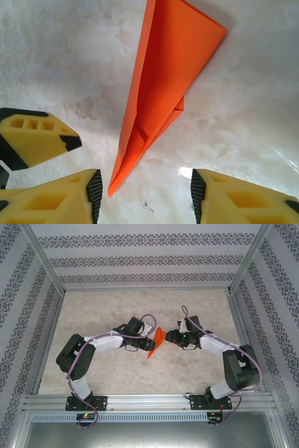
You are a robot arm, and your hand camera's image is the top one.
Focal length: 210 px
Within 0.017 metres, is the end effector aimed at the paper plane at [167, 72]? Nope.
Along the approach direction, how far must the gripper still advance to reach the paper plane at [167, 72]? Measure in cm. 8 centimetres.
